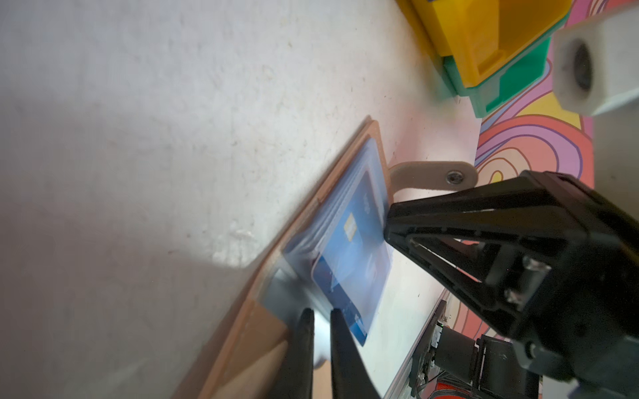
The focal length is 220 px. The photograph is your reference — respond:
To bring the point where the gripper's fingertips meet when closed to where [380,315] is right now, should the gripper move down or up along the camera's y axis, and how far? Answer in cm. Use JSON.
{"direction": "down", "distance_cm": 4.4}

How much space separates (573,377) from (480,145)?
0.636 metres

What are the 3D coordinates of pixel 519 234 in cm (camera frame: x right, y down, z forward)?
(9.0, 1.6, 10.1)

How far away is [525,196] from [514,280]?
1.67 inches

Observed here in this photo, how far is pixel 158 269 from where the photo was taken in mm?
55

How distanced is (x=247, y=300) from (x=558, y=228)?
127 mm

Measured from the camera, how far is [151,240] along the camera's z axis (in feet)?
0.172

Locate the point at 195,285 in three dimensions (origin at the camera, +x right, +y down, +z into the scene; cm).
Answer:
(-3.5, 2.4, 6.3)

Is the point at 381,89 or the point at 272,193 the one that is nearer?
the point at 272,193

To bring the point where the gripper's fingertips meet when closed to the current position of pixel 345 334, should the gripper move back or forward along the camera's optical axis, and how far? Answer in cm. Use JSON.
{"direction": "back", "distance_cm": 1.7}

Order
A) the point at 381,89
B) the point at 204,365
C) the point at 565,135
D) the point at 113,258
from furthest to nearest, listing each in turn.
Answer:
the point at 565,135
the point at 381,89
the point at 204,365
the point at 113,258

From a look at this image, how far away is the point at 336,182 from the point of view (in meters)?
0.101

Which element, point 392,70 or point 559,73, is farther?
point 392,70

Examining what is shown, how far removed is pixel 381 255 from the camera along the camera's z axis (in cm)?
14.1

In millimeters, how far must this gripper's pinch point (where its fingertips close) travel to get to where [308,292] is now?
13

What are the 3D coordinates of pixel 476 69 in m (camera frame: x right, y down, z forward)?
(0.115, -0.088, 0.165)

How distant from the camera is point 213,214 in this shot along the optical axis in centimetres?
6.3

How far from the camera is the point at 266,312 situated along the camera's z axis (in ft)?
0.267

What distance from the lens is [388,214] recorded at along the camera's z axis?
0.142 metres

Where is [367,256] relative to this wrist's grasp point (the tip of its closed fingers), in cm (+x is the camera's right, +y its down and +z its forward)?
(2.6, -2.0, 2.9)

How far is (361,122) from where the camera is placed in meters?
0.114

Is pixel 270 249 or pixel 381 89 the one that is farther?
pixel 381 89

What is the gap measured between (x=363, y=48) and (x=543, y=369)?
0.163 meters

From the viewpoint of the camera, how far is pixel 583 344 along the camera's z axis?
9.2 centimetres

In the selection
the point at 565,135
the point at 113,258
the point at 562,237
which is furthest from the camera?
the point at 565,135

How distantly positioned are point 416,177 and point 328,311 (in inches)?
3.65

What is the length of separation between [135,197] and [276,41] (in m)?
0.055
